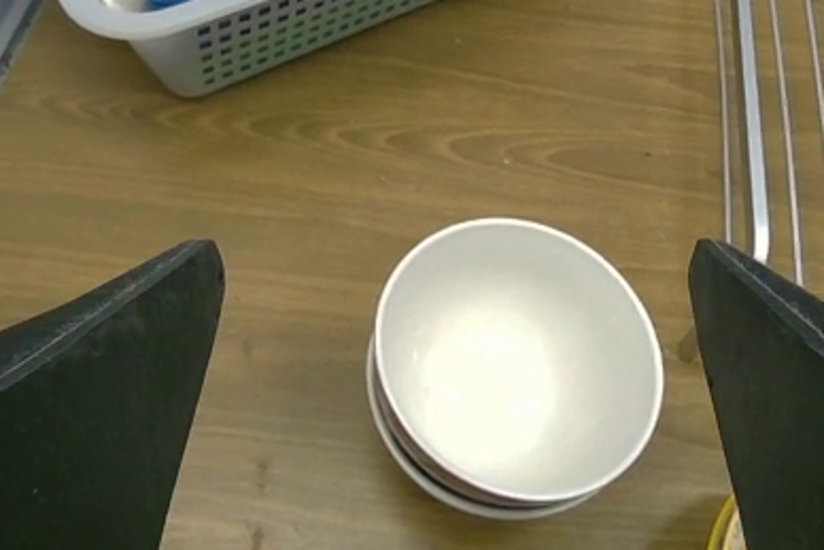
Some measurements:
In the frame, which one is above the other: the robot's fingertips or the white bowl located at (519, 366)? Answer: The robot's fingertips
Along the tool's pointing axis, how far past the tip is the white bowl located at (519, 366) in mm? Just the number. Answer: 89
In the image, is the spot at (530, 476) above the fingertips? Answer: No
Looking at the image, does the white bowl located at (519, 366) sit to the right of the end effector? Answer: Yes
